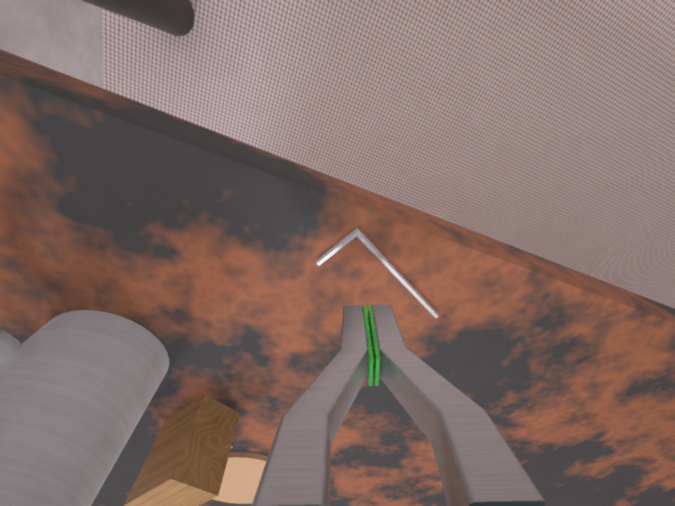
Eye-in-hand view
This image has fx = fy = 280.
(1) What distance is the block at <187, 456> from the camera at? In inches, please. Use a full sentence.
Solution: Seen from the camera, the block at <187, 456> lies at a depth of 6.5 in.
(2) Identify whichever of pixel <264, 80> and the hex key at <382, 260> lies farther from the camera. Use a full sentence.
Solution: Of pixel <264, 80> and the hex key at <382, 260>, the one farther from the camera is pixel <264, 80>.
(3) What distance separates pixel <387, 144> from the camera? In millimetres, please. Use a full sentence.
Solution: Seen from the camera, pixel <387, 144> lies at a depth of 790 mm.
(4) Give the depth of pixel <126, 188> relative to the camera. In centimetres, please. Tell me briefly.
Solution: Measured from the camera, pixel <126, 188> is 12.1 cm away.
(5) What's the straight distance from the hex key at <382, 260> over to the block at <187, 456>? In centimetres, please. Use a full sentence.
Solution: A straight line from the hex key at <382, 260> to the block at <187, 456> would be 16.4 cm long.
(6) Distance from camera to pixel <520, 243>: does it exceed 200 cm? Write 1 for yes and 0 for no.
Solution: 0
